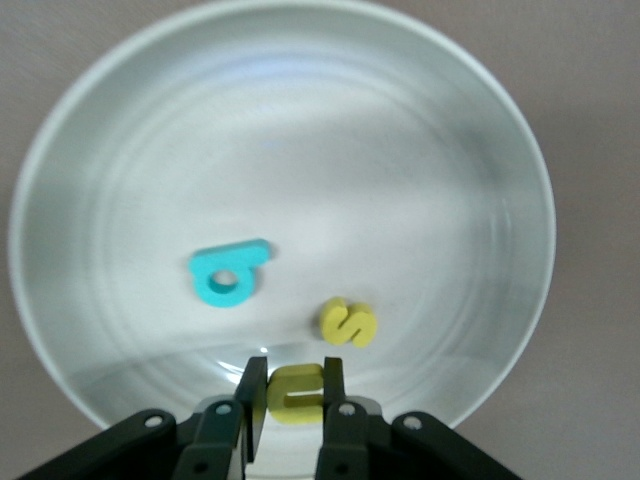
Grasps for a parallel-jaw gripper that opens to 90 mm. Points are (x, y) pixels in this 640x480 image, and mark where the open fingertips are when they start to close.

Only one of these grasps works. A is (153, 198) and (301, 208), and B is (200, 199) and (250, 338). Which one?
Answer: B

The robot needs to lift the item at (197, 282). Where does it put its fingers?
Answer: [[214, 224], [250, 315]]

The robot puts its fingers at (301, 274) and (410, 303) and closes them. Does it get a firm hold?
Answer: No

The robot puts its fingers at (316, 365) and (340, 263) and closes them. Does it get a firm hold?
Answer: Yes

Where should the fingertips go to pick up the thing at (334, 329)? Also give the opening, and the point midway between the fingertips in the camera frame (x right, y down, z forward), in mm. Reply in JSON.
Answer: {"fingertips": [[335, 356], [358, 278]], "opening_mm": 41, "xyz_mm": [11, 35, 175]}

